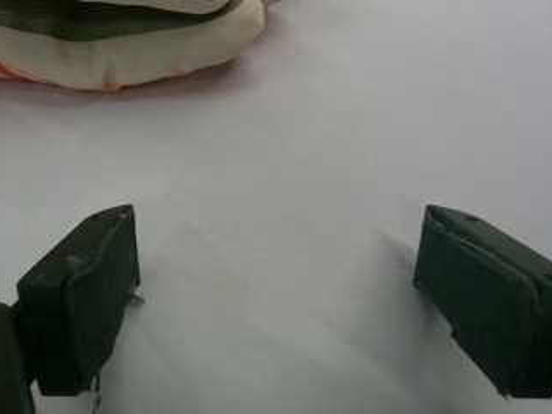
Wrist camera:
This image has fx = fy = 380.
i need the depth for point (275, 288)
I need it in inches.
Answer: Approx. 4.3 in
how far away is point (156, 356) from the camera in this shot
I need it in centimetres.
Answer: Approx. 9.7 cm
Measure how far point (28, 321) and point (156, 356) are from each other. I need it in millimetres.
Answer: Approx. 46 mm
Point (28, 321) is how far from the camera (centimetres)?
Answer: Approx. 5.7 cm
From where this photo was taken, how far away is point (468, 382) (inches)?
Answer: Approx. 4.0 in
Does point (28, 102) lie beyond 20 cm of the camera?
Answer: No
